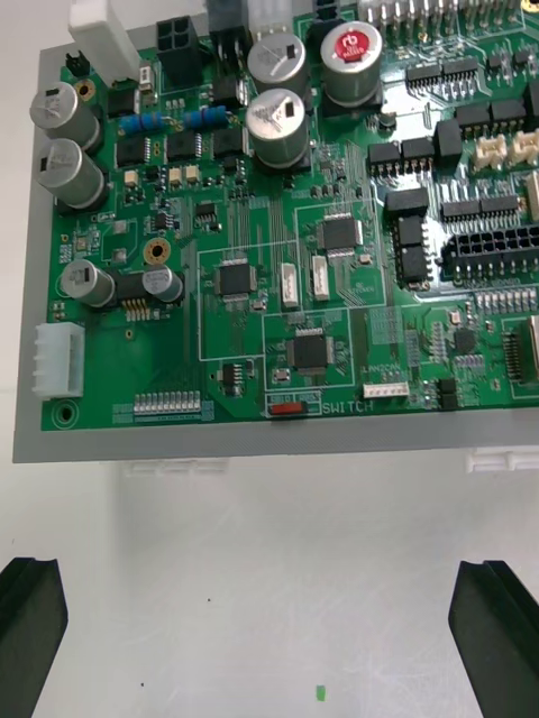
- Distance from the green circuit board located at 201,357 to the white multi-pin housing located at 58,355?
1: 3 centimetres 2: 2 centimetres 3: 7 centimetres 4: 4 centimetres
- 4: 4 centimetres
